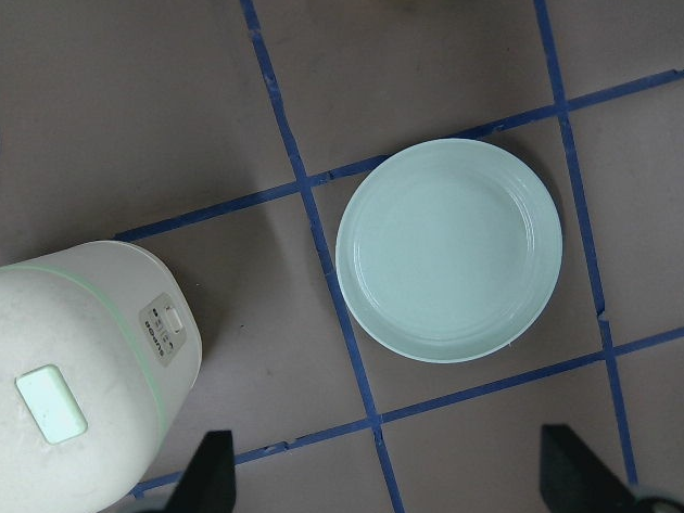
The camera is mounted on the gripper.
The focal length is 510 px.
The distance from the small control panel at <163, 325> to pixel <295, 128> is 20.0 centimeters.
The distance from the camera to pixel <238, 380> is 48.4 centimeters.
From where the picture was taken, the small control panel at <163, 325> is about 37.1 centimeters away.
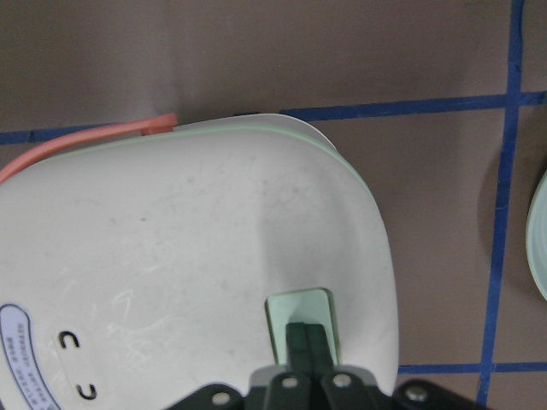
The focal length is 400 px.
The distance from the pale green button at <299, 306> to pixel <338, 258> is 2.3 centimeters.
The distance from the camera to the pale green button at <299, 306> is 14.8 centimeters.
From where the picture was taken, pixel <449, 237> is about 32.9 centimeters away.
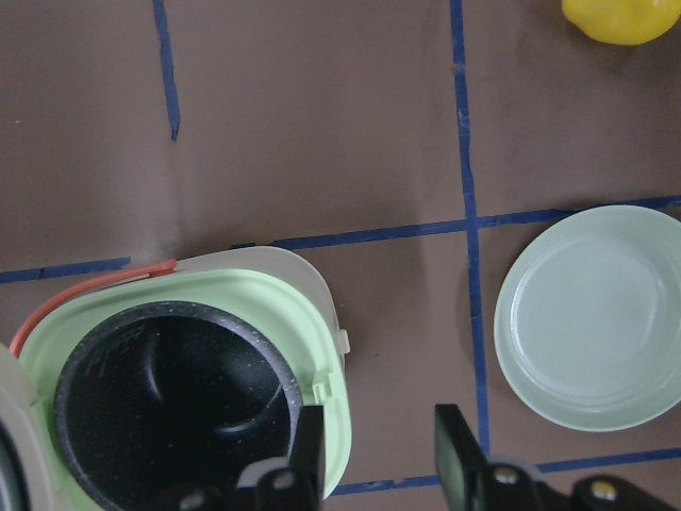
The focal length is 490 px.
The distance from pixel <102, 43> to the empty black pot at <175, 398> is 29.6 centimeters.
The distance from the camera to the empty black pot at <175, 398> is 38.3 centimeters.
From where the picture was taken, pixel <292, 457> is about 12.5 centimeters away.
